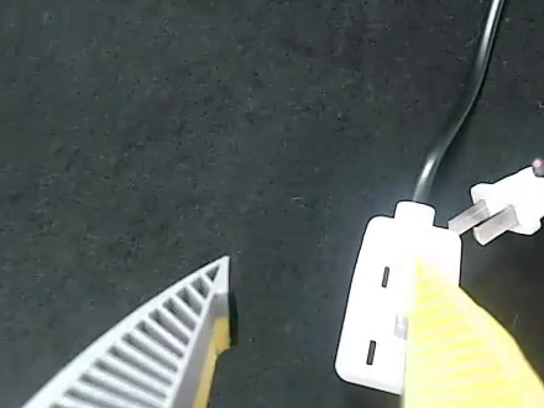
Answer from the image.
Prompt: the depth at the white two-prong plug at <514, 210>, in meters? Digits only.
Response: 0.168

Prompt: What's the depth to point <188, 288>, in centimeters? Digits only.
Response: 11.4

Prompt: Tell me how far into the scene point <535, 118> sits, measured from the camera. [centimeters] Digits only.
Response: 19.4

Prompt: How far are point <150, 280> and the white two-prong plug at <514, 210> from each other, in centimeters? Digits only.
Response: 11.4

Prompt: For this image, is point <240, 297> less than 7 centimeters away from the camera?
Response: no

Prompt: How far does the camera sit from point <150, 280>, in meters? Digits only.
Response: 0.181

